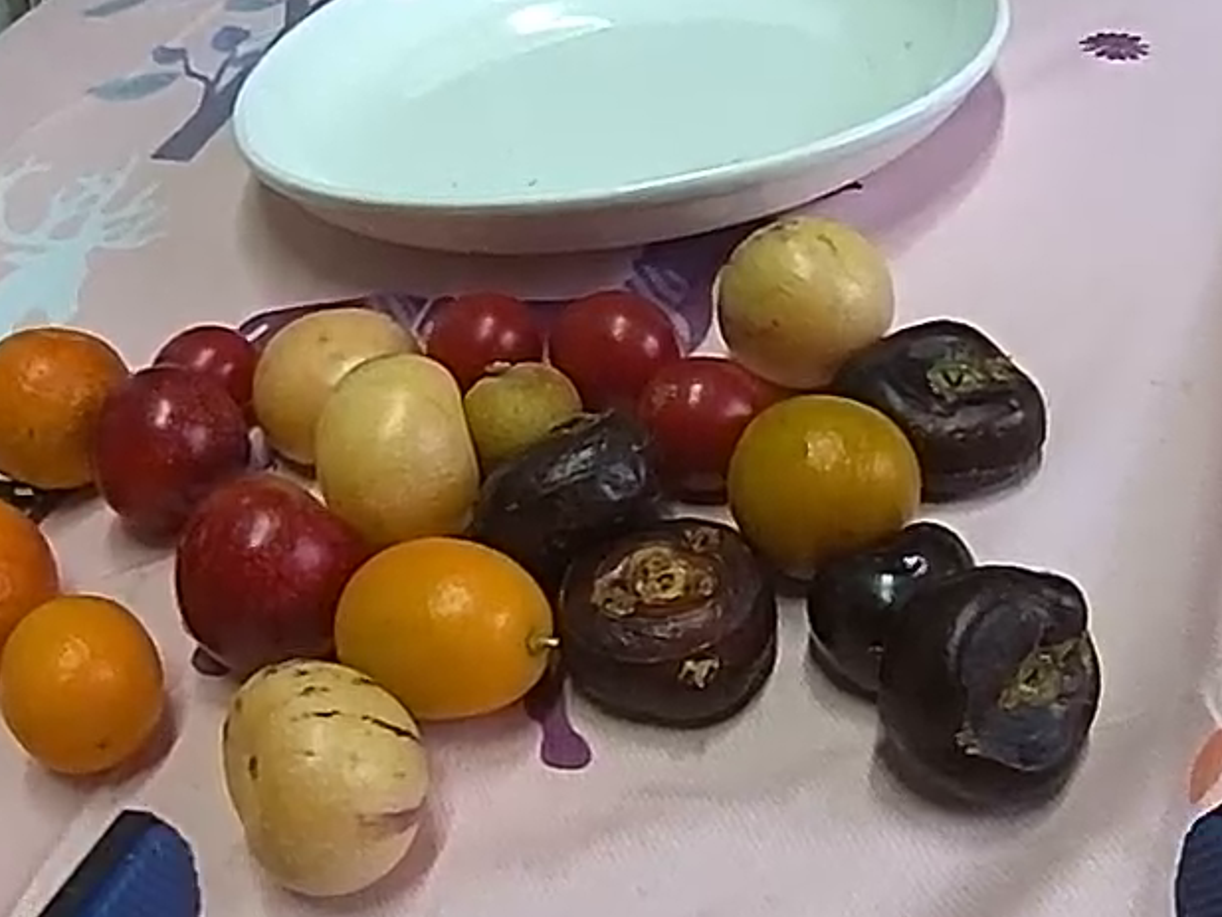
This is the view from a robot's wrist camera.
From the viewpoint of someone facing the lens, which side is the red apple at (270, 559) on when compared to the dark brown wrinkled fruit at (666, 612), right or left?
right

An arrow in the image starts at the red apple and ends at the dark brown wrinkled fruit at (666, 612). Ignoring vertical movement, which way does it point, left or right?
right

